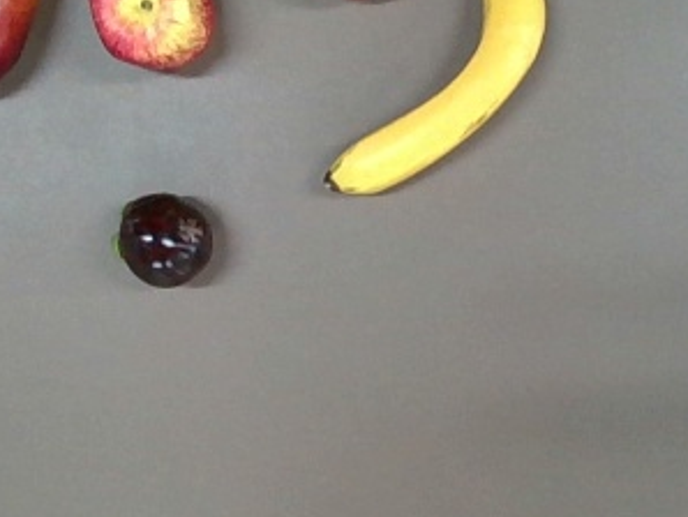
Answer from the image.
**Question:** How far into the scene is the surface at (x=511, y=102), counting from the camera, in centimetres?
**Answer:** 59.6

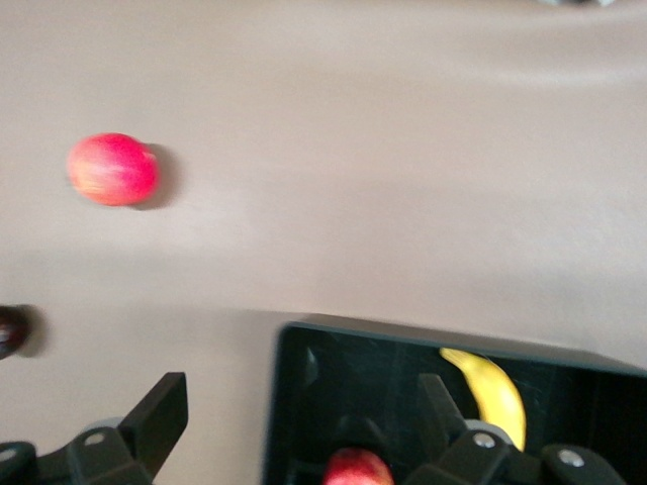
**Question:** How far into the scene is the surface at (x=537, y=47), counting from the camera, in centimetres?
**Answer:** 39.7

